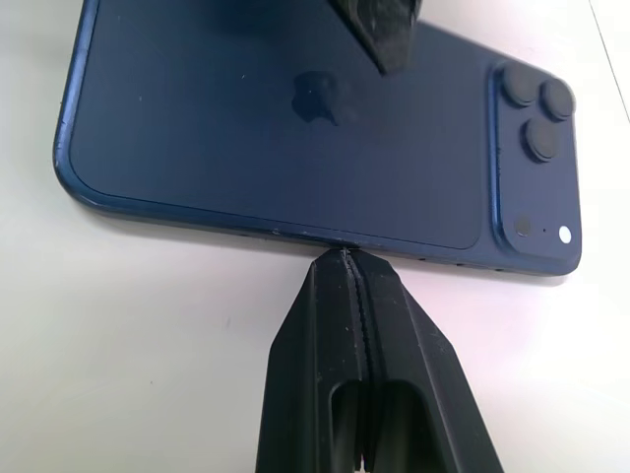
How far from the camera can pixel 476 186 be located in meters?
0.120

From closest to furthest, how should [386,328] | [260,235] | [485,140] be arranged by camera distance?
[386,328], [260,235], [485,140]

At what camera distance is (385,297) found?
6.9cm

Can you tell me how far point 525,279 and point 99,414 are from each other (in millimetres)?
134

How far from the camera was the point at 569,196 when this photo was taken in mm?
143

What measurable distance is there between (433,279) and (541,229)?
50 mm

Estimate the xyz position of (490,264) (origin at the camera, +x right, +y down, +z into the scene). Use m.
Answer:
(0.055, 0.009, 0.118)

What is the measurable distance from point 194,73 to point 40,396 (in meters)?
0.079

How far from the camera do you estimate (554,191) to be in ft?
0.458

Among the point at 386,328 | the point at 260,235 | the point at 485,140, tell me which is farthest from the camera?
the point at 485,140

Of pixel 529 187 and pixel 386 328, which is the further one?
pixel 529 187

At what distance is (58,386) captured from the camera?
8.3 cm

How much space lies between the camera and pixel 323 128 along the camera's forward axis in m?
0.101

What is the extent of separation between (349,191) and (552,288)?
9.2 centimetres

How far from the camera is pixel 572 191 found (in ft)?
0.472

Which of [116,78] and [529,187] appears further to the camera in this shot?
[529,187]

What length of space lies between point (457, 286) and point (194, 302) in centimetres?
7.9

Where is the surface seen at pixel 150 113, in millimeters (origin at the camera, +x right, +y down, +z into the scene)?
(-36, -27, 86)

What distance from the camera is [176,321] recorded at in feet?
0.302

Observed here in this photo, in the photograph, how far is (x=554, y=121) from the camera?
0.481ft

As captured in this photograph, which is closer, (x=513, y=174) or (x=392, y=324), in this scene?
(x=392, y=324)

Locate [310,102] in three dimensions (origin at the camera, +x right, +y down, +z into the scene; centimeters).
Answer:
(0.0, -3.4, 10.0)

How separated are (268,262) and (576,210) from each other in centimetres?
12.0
